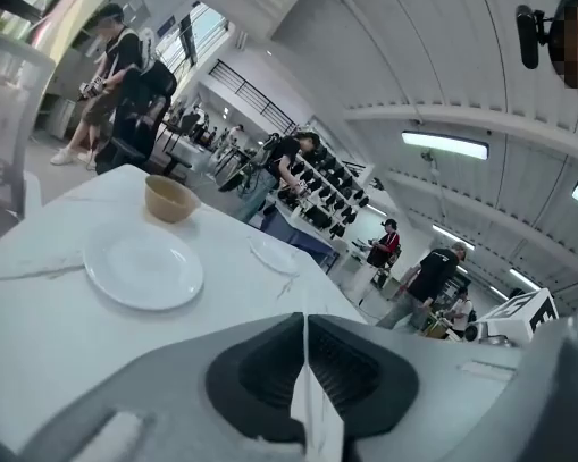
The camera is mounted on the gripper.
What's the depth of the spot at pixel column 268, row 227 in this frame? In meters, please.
2.14 metres.

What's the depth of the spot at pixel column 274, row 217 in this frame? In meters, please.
2.14 metres.

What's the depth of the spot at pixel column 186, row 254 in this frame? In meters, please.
0.24 metres.

